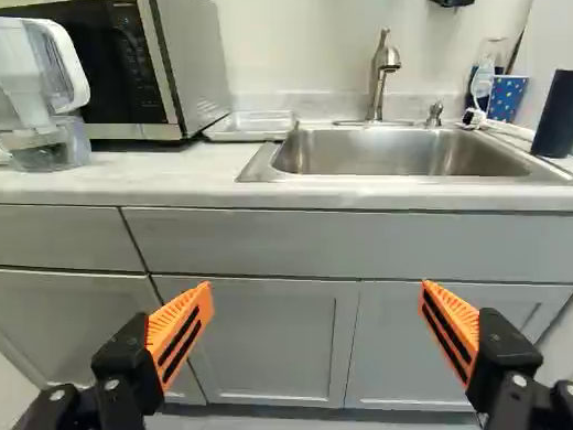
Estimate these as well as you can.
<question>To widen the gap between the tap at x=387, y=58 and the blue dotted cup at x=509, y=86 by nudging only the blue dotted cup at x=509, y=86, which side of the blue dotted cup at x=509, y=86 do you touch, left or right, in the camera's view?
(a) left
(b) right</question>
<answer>(a) left</answer>
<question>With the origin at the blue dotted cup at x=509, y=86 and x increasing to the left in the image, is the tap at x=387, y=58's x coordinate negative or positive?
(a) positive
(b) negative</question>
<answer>(a) positive</answer>
